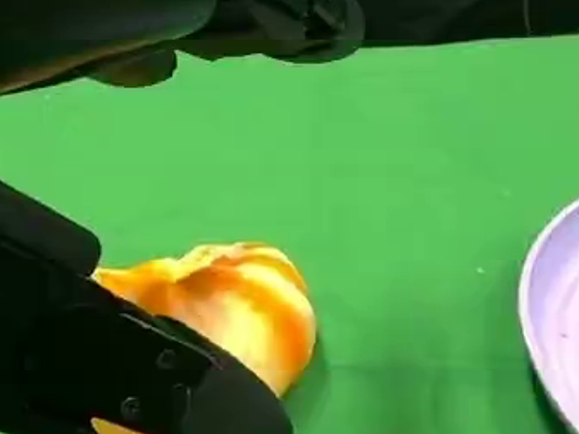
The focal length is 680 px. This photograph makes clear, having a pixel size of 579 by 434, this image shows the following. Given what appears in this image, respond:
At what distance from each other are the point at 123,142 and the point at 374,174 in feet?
0.53

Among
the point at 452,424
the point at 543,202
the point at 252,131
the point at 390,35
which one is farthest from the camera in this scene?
the point at 390,35

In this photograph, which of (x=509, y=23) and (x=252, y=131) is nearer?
(x=252, y=131)

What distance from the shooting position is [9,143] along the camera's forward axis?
1.408 feet

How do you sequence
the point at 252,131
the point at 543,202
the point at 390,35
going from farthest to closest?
the point at 390,35 > the point at 252,131 > the point at 543,202

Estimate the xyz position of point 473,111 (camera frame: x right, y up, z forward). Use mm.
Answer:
(108, 63, 413)

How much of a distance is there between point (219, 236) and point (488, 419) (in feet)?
0.49

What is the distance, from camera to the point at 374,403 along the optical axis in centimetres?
23.3

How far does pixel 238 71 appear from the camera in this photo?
500 mm

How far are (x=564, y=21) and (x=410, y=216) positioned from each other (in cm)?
58.3

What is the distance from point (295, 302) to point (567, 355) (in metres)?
0.09

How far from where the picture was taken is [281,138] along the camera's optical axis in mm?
404

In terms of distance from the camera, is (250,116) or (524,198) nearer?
(524,198)

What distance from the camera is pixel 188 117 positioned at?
440 mm

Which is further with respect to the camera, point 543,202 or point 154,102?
point 154,102

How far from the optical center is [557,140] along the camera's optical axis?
1.237 ft

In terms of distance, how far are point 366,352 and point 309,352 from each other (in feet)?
0.10

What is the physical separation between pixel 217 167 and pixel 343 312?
0.459 feet

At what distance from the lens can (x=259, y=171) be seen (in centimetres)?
37.2

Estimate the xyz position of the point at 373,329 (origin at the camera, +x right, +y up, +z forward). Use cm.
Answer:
(3.1, -4.3, 26.4)

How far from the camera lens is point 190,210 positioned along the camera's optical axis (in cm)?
34.4

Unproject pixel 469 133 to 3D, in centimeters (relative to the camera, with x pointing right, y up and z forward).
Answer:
(10.0, 4.7, 39.1)

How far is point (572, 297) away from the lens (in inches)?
10.11
